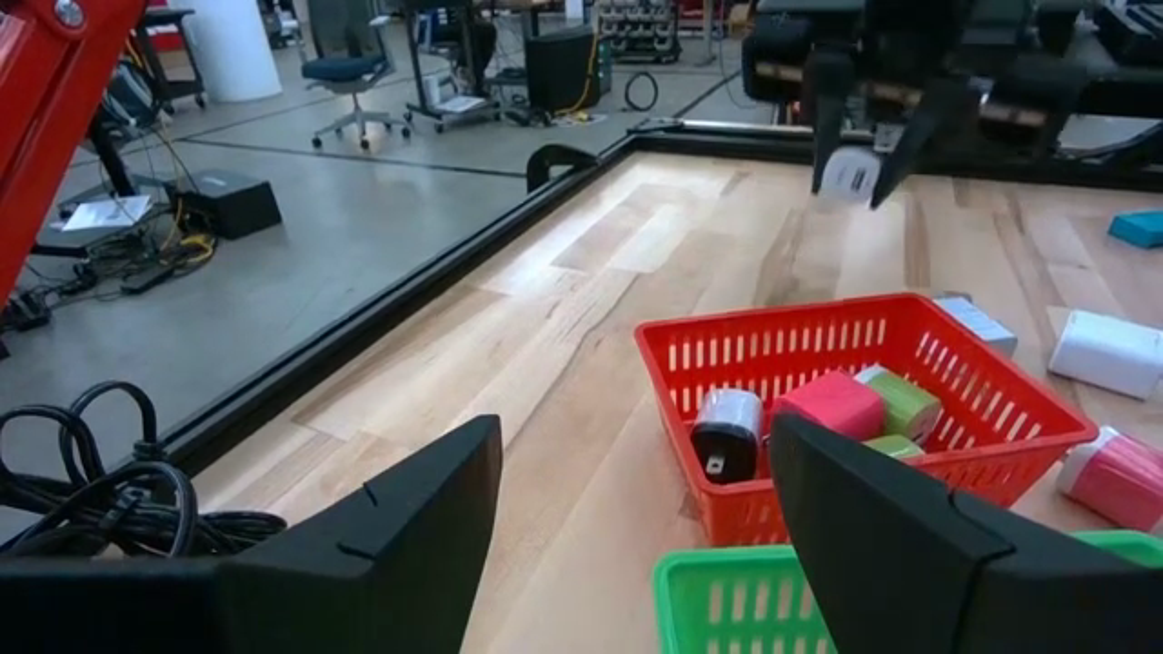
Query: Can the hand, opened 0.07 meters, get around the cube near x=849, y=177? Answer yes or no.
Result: yes
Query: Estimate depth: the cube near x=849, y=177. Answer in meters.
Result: Estimated at 0.343 meters.
